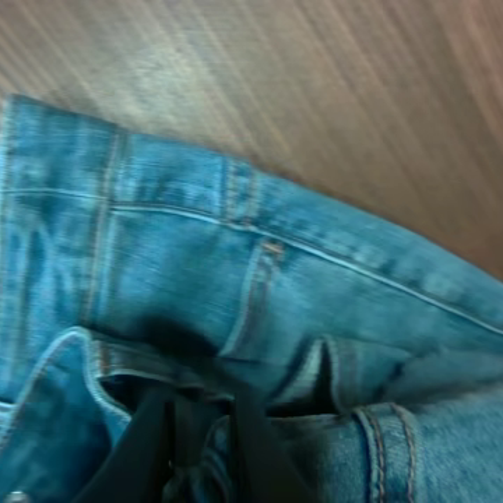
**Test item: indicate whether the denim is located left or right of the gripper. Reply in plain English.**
For the denim, it's left.

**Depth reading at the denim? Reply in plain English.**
Its depth is about 18.1 centimetres.

